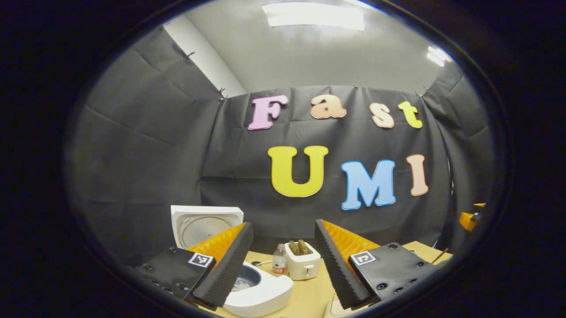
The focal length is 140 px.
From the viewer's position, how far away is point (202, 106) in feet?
3.17

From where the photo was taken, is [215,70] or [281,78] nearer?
[215,70]

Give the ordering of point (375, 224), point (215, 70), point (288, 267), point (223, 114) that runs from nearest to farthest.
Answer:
point (288, 267) → point (375, 224) → point (223, 114) → point (215, 70)

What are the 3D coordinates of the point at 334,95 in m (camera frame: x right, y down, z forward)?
(0.376, -0.564, 0.917)

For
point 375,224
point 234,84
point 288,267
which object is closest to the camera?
point 288,267

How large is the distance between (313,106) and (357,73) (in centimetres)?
154.4

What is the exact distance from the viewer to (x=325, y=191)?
0.72 metres

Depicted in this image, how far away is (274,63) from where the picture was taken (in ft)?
6.21

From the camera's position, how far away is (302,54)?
61.82 inches

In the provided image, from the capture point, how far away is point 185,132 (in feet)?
2.59

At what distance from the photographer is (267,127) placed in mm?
959

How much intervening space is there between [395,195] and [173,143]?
1378 millimetres

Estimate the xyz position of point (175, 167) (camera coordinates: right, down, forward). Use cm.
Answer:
(-68.2, 4.7, 69.4)

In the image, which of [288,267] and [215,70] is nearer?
[288,267]

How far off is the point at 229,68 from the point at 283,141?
2575mm

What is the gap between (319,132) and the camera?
33.21 inches

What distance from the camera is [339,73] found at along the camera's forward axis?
5.584ft

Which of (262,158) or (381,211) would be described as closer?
(381,211)

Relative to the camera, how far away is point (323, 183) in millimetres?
737

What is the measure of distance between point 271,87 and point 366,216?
9.278 feet

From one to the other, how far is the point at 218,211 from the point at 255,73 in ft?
9.14

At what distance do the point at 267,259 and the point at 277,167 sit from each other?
2.180ft

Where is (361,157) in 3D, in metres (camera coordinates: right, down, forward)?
(0.441, -0.018, 0.723)
